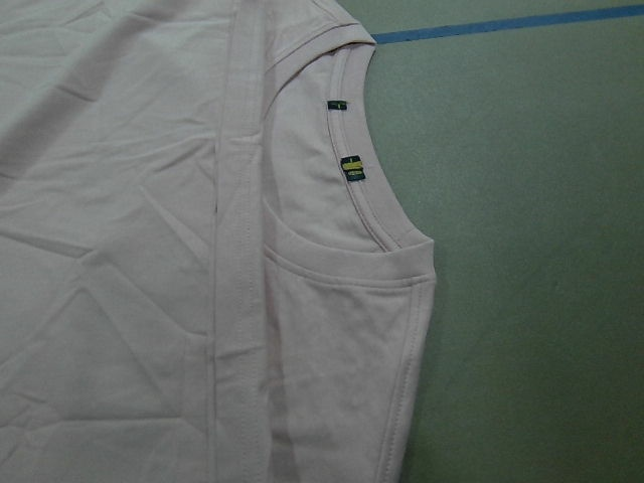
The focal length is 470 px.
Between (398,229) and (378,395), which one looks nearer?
(378,395)

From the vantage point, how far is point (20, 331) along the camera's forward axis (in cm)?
23.9

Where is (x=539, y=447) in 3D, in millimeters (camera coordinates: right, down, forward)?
(97, 93, 207)

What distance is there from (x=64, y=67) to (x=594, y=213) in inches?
13.72

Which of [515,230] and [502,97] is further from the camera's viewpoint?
[502,97]

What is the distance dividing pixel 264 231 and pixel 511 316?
5.37 inches

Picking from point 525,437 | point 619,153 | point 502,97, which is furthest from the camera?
point 502,97

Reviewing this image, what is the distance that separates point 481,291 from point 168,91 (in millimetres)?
231

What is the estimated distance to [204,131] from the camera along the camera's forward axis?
29.0 cm

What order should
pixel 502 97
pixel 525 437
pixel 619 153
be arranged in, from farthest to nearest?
pixel 502 97
pixel 619 153
pixel 525 437

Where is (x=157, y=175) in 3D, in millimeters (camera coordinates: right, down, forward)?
(-99, -38, 277)

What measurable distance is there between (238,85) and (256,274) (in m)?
0.13

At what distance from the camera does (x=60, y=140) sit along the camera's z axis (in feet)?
0.96

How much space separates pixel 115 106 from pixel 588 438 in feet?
1.06

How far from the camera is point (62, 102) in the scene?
30.5 cm

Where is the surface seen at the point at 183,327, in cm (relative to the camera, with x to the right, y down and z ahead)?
(-7.1, 4.5, 23.7)

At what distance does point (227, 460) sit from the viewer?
0.21 m

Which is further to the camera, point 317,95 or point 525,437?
point 317,95

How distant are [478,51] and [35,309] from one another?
1.017ft

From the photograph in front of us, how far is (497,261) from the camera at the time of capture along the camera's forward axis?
246 mm

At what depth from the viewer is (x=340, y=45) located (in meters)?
0.32

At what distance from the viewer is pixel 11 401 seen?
0.23 m

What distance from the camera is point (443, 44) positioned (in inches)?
12.43
